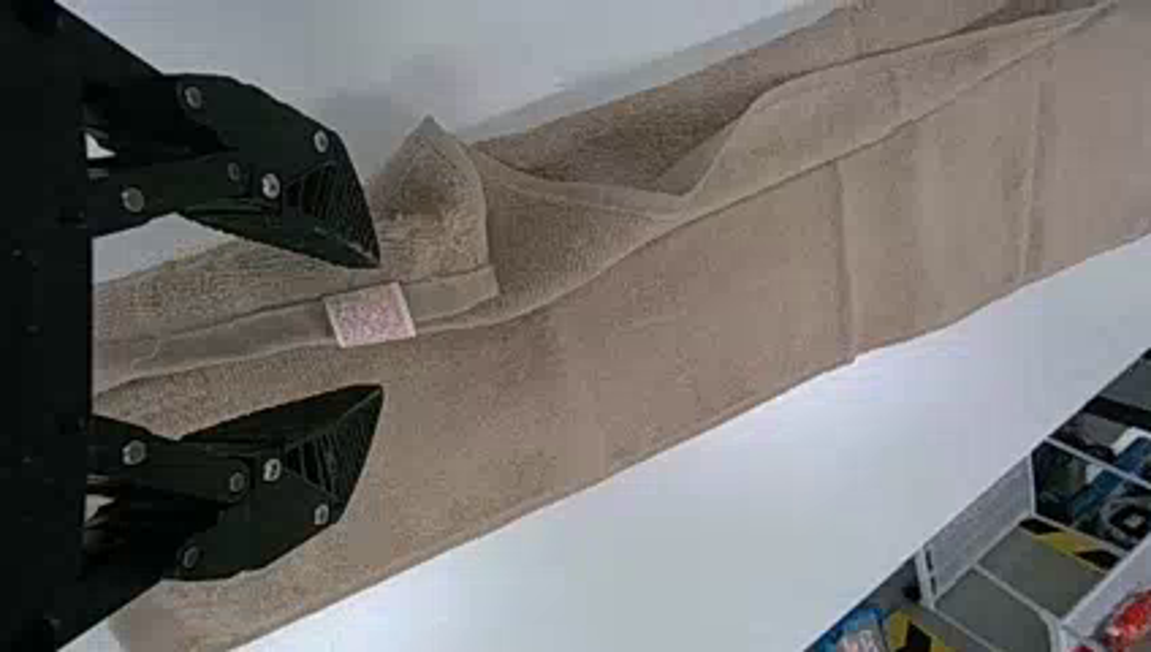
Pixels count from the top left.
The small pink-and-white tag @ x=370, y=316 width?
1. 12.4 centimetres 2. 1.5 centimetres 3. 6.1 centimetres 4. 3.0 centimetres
4
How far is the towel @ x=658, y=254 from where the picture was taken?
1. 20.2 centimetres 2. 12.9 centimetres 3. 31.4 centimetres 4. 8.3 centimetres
3
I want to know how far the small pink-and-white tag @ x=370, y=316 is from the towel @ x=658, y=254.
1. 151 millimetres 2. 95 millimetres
1
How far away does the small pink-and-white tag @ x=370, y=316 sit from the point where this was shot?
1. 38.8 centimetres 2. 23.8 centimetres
2
